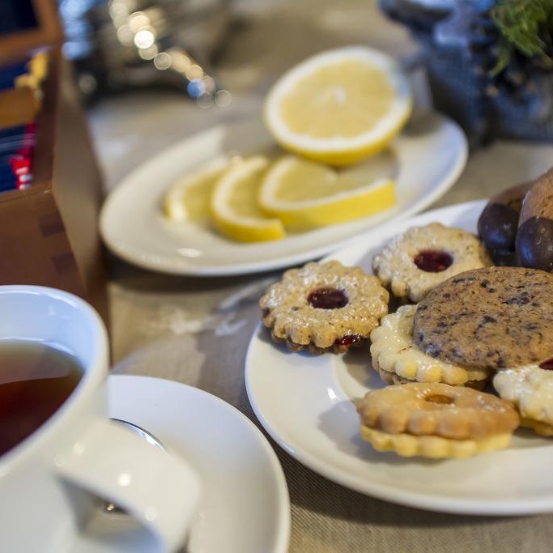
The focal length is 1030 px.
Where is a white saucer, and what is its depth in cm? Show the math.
Position in the image: (222, 256)
Opposite edges: (102, 231), (465, 159)
Apparent size = sqrt((465 - 102)**2 + (231 - 159)**2) = 370 px
True size ~ 15.7 cm
Distance = focal length * true size / apparent size = 1030 * 15.7 / 370 = 43.7 cm
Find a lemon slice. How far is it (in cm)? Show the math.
Position in the image: (338, 104)
Opposite edges: (265, 123), (408, 88)
Apparent size = sqrt((408 - 265)**2 + (123 - 88)**2) = 147 px
True size ~ 6.6 cm
Distance = focal length * true size / apparent size = 1030 * 6.6 / 147 = 46.2 cm
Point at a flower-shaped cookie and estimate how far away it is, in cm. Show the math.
Position in the image: (436, 420)
Opposite edges: (359, 417), (518, 423)
Apparent size = sqrt((518 - 359)**2 + (423 - 417)**2) = 159 px
True size ~ 4.1 cm
Distance = focal length * true size / apparent size = 1030 * 4.1 / 159 = 26.6 cm
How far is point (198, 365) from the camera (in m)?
0.358
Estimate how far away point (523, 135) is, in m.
0.440
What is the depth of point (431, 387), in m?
0.282
